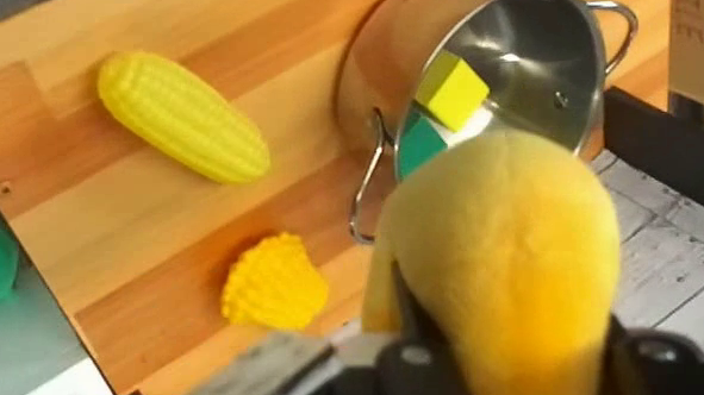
### How far back from the lens is the surface at (110, 139), in cm? Answer in a sentence.
Its depth is about 38.0 centimetres.

### how far is the surface at (29, 27) from the roundish yellow toy at (506, 246) in real life
Answer in cm. Answer in a sentence.
I'd say 26.0 centimetres.

### Which of the two, the surface at (342, 32) or the roundish yellow toy at (506, 246), is further from the camera? Tell me briefly.
Looks like the surface at (342, 32).

### Estimate how far the surface at (342, 32) lies from the surface at (110, 139) in the physical scene. Answer in cm. Answer in a sentence.
My estimate is 12.1 centimetres.

### What depth does the camera see the surface at (29, 27) at, in cm? Answer in a sentence.
The surface at (29, 27) sits about 34.4 centimetres away.

### Guess how far the surface at (148, 256) is from the lens. Answer in cm. Answer in a sentence.
I'd estimate 41.7 centimetres.

### Let me check the distance from the surface at (342, 221) to the surface at (148, 256). Answer in cm. Tell me briefly.
~10.9 centimetres

### The surface at (342, 221) closer than the surface at (35, 75)? Return a boolean.
False

